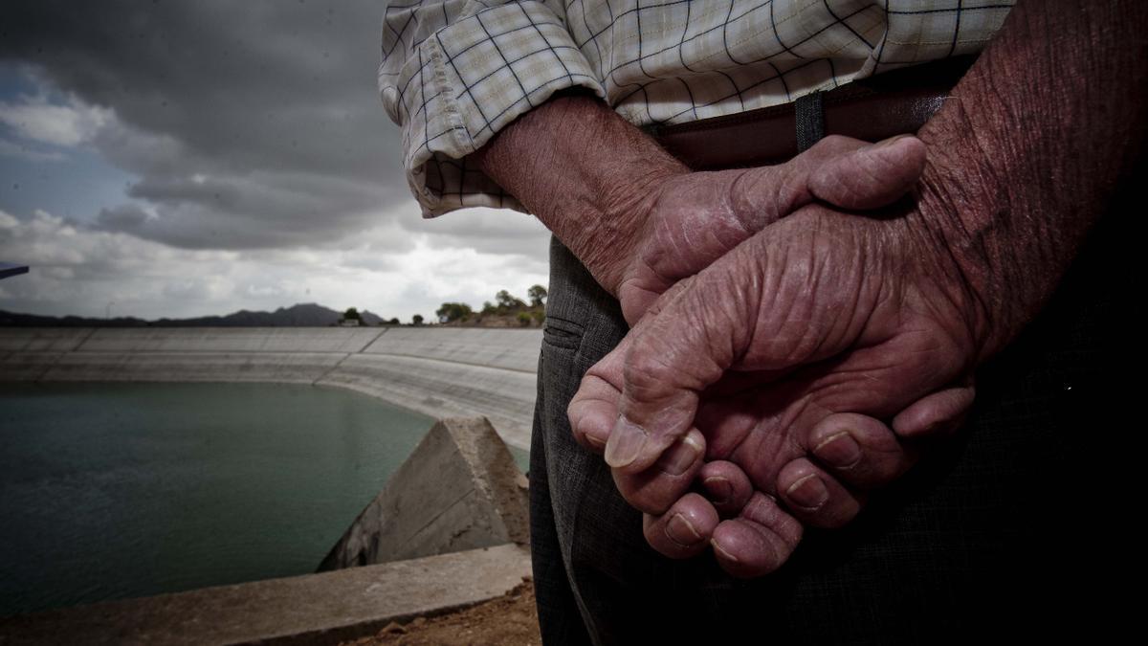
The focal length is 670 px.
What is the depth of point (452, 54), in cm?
48.9
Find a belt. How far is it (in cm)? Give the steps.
Position in the image: (816, 119)
Endpoints: (672, 153), (975, 58)
Size in pixels = √((975 - 672)² + (153 - 58)²) = 318 px
Physical size ≈ 19.1 cm
Depth = focal length · physical size / size in pixels = 670 · 19.1 / 318 = 40.2 cm
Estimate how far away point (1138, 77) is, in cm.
29.1
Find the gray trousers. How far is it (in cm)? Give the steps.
Position in the image: (912, 533)
Endpoints: (535, 538), (1123, 474)
Size in pixels = √((1123 - 535)² + (538 - 474)²) = 591 px
Physical size ≈ 31.0 cm
Depth = focal length · physical size / size in pixels = 670 · 31.0 / 591 = 35.1 cm
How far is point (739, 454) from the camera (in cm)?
34.5
